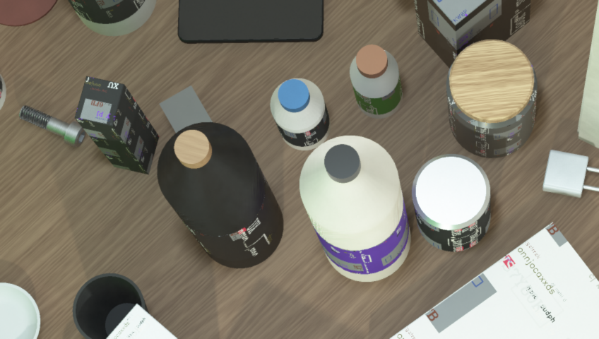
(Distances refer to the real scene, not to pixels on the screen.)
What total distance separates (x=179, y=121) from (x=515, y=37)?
0.353 m

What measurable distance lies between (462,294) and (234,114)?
30.5 centimetres

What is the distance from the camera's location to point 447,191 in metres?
1.735

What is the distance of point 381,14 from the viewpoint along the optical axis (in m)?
1.901

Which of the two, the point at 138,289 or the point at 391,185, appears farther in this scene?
the point at 138,289

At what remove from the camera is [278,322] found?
1833 mm

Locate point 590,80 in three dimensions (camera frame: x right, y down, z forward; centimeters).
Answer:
(26.1, -8.0, 165.3)

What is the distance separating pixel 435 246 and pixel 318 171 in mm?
280

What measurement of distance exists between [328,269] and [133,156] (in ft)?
0.736

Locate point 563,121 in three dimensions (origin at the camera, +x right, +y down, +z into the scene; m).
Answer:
(0.266, -0.048, 1.853)

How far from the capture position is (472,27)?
1759 mm

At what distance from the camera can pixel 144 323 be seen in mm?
1650

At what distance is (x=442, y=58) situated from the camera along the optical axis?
187.5cm

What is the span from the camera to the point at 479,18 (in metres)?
1.750

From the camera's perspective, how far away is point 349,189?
156.8cm

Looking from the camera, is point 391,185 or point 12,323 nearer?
point 391,185

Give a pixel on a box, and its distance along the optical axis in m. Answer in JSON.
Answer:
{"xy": [116, 125], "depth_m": 1.720}

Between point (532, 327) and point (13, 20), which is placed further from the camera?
point (13, 20)
